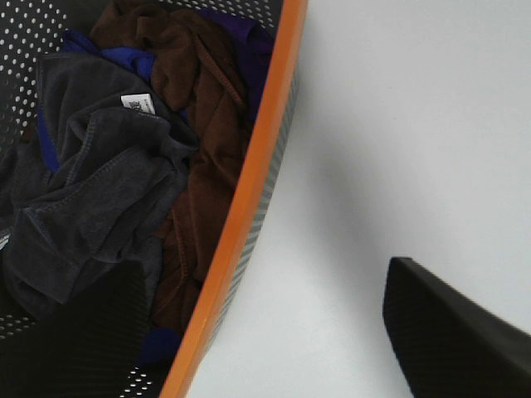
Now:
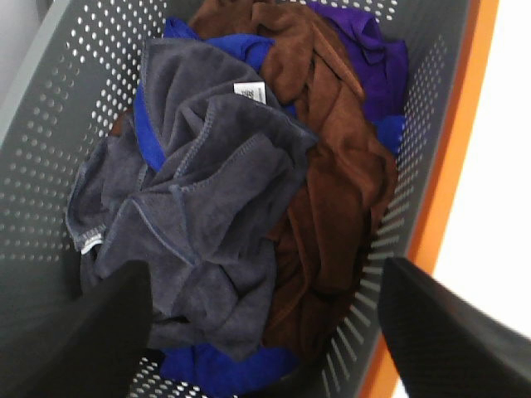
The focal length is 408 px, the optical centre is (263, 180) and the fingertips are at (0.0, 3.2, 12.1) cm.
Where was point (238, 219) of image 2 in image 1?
[119, 223]
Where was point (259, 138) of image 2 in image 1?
[130, 152]
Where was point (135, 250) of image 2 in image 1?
[34, 251]
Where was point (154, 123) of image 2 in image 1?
[50, 133]
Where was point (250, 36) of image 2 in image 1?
[133, 51]
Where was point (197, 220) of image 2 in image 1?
[71, 229]
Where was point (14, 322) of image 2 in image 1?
out of view
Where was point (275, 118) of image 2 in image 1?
[161, 127]
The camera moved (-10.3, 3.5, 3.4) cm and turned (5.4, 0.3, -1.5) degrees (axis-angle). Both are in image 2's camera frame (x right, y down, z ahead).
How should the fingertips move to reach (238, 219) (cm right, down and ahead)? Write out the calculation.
Match in image 1: (119, 223)
Lens distortion: small
Without the rotation = (119, 223) rotated by (-5.4, -0.3, 1.5) degrees = (113, 259)
Disparity in x = 113 − 238 = -125 px
Pixels from centre = 113 − 263 = -150 px
Depth = (focal length × move right − pixels from centre × move ahead) ÷ disparity = (408 × (-10.3) − (-150) × 3.4) ÷ (-125) = (-4202.4 − (-510)) ÷ (-125) = -3692.4 ÷ (-125) = 29.5 cm
Right of the camera = (x − centre x) × depth ÷ focal length = (238 − 263) × 29.5 ÷ 408 = -1.8 cm
Down from the camera = (y − centre y) × depth ÷ focal length = (219 − 180) × 29.5 ÷ 408 = 2.8 cm
Offset = (right, down, depth) − fingertips = (-1.8, 2.8, 29.5) − (0.0, 3.2, 12.1) = (-1.8, -0.4, 17.4) cm
Between the fingers? no
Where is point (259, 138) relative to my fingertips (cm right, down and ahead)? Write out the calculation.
Match in image 1: (130, 152)
Lens distortion: small
Without the rotation = (130, 152) rotated by (-5.4, -0.3, 1.5) degrees = (128, 187)
Disparity in x = 128 − 259 = -131 px
Pixels from centre = 128 − 263 = -135 px
Depth = (focal length × move right − pixels from centre × move ahead) ÷ disparity = (408 × (-10.3) − (-135) × 3.4) ÷ (-131) = (-4202.4 − (-459)) ÷ (-131) = -3743.4 ÷ (-131) = 28.6 cm
Right of the camera = (x − centre x) × depth ÷ focal length = (259 − 263) × 28.6 ÷ 408 = -0.3 cm
Down from the camera = (y − centre y) × depth ÷ focal length = (138 − 180) × 28.6 ÷ 408 = -2.9 cm
Offset = (right, down, depth) − fingertips = (-0.3, -2.9, 28.6) − (0.0, 3.2, 12.1) = (-0.3, -6.1, 16.5) cm
Between the fingers? no
